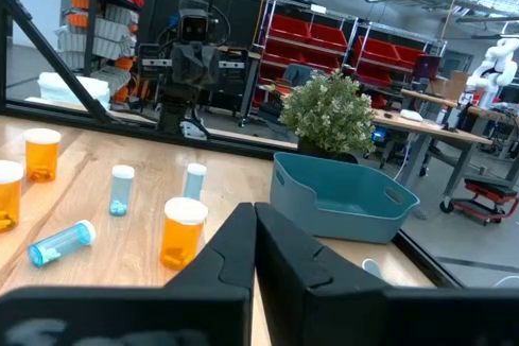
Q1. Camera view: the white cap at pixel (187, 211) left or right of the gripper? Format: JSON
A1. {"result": "left"}

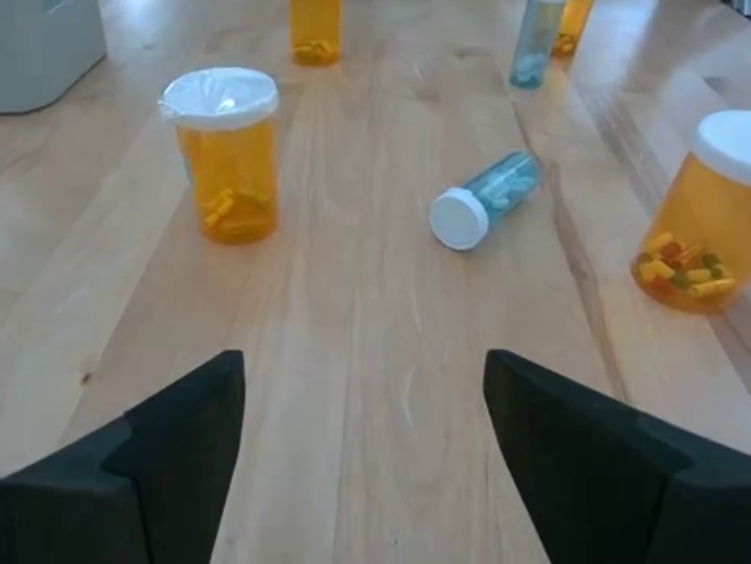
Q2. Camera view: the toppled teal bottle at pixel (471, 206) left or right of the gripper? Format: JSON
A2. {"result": "right"}

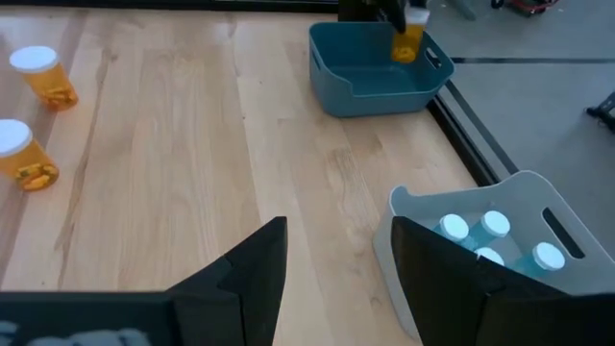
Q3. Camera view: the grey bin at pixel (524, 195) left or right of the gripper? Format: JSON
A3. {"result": "right"}

